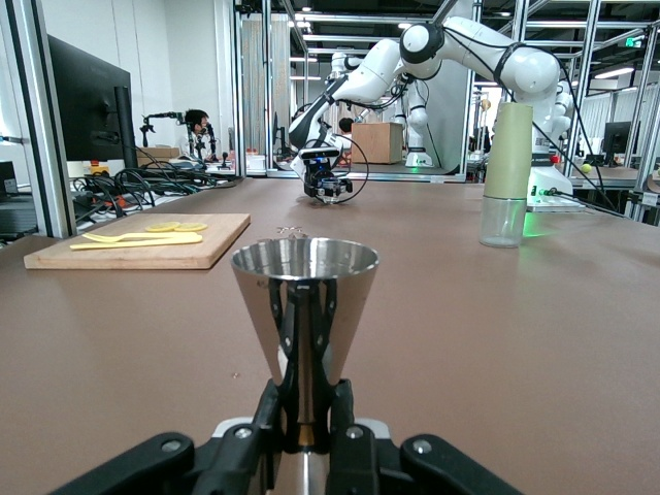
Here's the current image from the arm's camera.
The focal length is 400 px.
Query: Okay, how far behind the spot at pixel (x=162, y=425) does the spot at pixel (x=118, y=349) sit?
Result: 8.6 cm.
Query: Guess how far the spot at pixel (x=622, y=321) is from the lens.
Result: 39.3 cm.
Query: Camera distance of the spot at pixel (x=305, y=281)?
Result: 10.4 cm.
Query: In three-dimensional space, how far apart are the spot at pixel (x=622, y=321) and the spot at pixel (x=473, y=219)?
Result: 56.1 cm.
Query: Depth of the spot at pixel (x=473, y=219) from the viewer?
Result: 93.3 cm.
Query: closer one? the spot at pixel (x=95, y=147) / the spot at pixel (x=15, y=395)
Result: The spot at pixel (x=15, y=395).
Query: Measure how far the spot at pixel (x=15, y=395) and the spot at pixel (x=162, y=425) are from each other.
Result: 11.1 cm.
